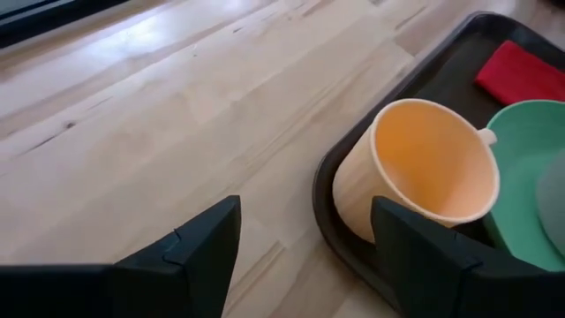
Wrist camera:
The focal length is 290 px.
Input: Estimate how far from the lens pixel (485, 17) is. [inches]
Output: approximately 16 in
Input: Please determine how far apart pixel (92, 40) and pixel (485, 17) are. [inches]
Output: approximately 20 in
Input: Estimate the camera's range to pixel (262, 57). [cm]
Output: approximately 32 cm
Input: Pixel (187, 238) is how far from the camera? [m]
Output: approximately 0.07 m
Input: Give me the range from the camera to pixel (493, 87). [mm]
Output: approximately 346 mm
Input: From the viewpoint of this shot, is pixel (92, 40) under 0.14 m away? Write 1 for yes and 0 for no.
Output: 0
